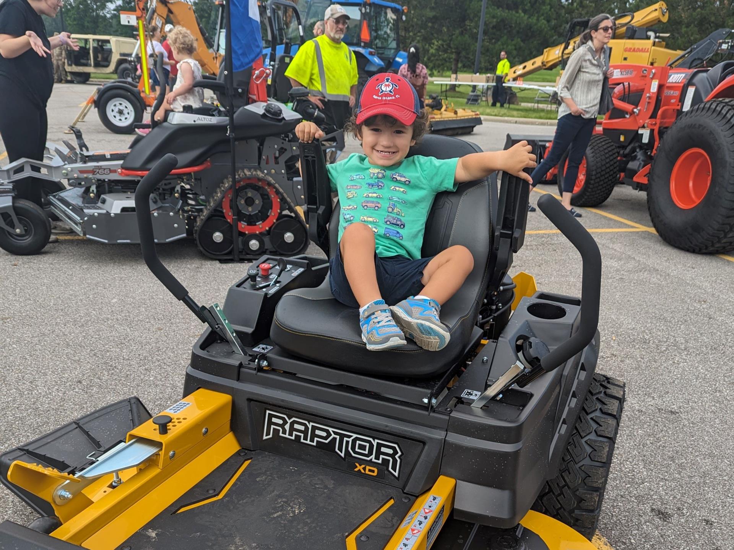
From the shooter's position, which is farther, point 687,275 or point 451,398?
point 687,275

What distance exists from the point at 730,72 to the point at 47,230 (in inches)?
271

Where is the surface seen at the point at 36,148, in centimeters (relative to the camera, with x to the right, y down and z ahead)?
(-285, -109, 518)

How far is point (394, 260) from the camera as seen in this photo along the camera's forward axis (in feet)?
7.70

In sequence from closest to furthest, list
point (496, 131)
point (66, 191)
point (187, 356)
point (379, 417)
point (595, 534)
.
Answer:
point (379, 417) < point (595, 534) < point (187, 356) < point (66, 191) < point (496, 131)

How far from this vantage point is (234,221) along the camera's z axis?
4941 millimetres

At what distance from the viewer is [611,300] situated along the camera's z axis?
183 inches

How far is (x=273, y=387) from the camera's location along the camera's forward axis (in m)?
2.11

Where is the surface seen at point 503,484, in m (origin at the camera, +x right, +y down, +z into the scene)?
(0.41, 0.63, 1.79)

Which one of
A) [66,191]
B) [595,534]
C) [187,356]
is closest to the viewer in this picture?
[595,534]

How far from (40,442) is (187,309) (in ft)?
6.57

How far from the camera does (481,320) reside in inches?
102

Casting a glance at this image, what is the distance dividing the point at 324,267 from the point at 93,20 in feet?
167

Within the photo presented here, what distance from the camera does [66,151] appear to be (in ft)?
27.7

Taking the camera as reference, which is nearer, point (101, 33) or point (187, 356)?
point (187, 356)

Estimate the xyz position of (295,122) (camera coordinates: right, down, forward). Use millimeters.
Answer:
(-614, -1308, 5133)

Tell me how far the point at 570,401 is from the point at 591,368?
265 millimetres

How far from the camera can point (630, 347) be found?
389cm

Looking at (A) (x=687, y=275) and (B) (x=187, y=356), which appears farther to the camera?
(A) (x=687, y=275)

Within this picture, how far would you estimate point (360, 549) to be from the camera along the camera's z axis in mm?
1739

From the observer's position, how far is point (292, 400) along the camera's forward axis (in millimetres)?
2049

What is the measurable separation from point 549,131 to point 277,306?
48.2ft

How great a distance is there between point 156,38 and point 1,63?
554 centimetres
